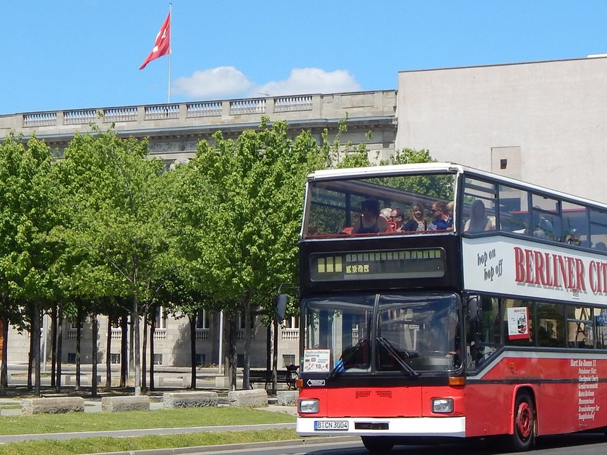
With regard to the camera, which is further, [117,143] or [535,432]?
[117,143]

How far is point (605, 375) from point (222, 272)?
20.4 metres

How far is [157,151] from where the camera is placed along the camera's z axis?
79.4 meters

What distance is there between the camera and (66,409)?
98.5ft

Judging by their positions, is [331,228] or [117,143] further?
[117,143]

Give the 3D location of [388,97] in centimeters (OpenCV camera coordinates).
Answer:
(506, -773, 7574)

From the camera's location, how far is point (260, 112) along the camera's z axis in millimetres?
76384

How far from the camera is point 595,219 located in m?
23.9

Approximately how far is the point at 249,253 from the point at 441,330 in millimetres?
23732

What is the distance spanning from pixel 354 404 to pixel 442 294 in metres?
2.24

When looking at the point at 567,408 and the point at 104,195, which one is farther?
the point at 104,195

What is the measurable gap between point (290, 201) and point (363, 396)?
2386 centimetres

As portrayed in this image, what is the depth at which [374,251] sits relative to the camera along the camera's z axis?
19.9 m

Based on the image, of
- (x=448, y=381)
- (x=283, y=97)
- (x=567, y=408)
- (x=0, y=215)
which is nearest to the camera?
(x=448, y=381)

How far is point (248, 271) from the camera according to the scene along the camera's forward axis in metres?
42.4

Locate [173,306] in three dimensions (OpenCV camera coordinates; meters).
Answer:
(-5.75, 3.49, 56.35)

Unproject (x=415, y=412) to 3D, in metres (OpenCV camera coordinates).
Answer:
(1.72, 2.82, 19.37)

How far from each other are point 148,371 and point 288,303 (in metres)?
31.7

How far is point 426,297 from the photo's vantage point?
19.4 m

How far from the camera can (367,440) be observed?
21.9m

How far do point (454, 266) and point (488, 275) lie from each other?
3.54 ft

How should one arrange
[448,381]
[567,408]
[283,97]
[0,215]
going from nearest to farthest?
[448,381], [567,408], [0,215], [283,97]

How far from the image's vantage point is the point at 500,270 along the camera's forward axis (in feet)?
67.4
